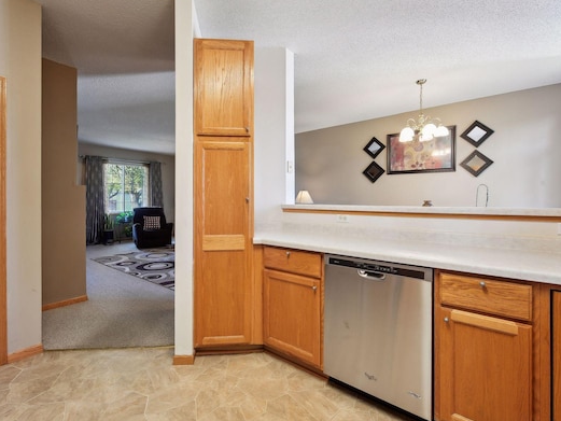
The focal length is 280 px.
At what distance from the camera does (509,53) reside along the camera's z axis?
119 inches

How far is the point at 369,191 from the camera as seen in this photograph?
5385mm

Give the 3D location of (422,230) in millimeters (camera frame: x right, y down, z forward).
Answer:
(957, 136, 1981)

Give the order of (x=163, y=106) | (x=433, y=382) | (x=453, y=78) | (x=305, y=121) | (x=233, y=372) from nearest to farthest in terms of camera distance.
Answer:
(x=433, y=382), (x=233, y=372), (x=453, y=78), (x=163, y=106), (x=305, y=121)

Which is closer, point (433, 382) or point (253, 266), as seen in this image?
point (433, 382)

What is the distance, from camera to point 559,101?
12.7 ft

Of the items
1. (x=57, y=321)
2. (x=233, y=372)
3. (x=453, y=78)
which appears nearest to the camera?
(x=233, y=372)

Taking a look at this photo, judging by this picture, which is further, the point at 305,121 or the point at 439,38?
the point at 305,121

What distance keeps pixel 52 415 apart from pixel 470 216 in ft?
8.67

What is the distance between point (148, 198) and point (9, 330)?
271 inches

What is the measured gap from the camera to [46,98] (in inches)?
109

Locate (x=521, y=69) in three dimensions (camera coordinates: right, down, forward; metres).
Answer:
(2.78, -1.64, 3.41)

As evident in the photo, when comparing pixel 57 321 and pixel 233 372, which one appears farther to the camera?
pixel 57 321

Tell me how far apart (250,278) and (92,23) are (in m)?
2.49

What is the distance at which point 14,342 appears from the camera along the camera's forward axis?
1.94m

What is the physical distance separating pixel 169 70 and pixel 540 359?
3739 millimetres

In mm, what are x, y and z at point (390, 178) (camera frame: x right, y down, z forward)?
(1929, -581, 5120)

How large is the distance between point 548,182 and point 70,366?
5562 mm

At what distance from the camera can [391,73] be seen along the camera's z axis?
3440 mm

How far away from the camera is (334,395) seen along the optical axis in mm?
1722

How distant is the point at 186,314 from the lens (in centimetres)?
197

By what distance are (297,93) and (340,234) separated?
2.55 m

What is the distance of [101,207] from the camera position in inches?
285
